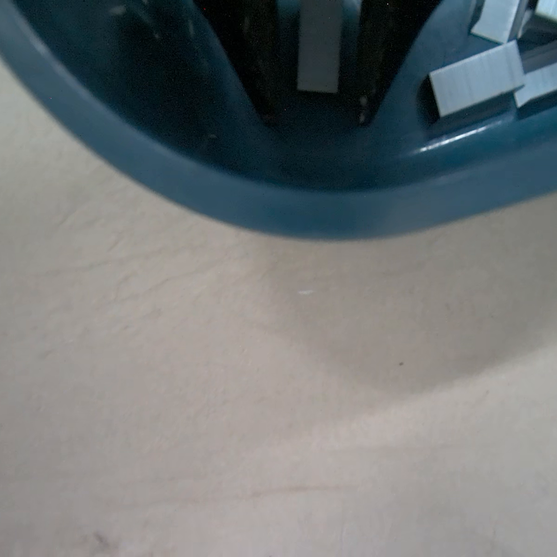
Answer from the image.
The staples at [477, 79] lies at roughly 0.09 m from the camera.
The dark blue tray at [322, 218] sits 0.04 m from the camera.
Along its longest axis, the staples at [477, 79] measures 0.03 m.
